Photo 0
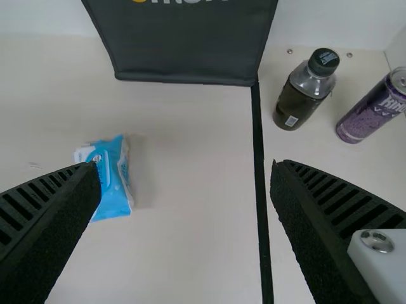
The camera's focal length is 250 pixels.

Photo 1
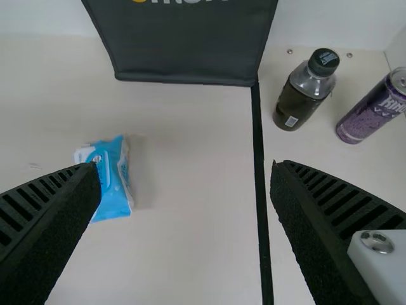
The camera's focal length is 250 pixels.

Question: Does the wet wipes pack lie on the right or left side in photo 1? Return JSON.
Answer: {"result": "left"}

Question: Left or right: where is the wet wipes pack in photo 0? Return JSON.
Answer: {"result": "left"}

